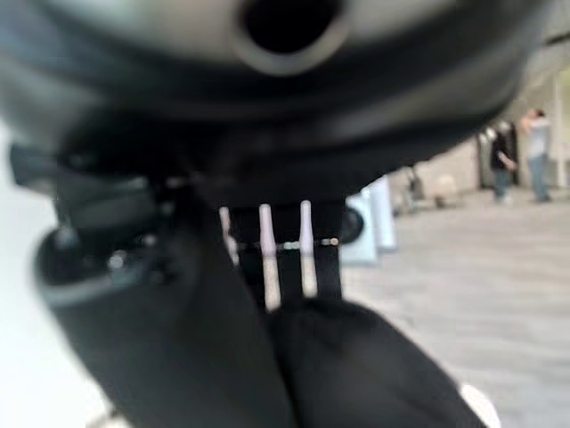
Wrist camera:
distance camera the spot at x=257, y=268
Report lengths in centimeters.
11.9 centimeters
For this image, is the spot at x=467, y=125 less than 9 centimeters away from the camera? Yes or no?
yes
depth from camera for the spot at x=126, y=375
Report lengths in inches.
2.1 inches
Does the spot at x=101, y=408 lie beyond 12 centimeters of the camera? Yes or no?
yes
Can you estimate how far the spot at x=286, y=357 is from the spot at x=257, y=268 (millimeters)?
39 millimeters
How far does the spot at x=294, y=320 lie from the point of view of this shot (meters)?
0.103 meters
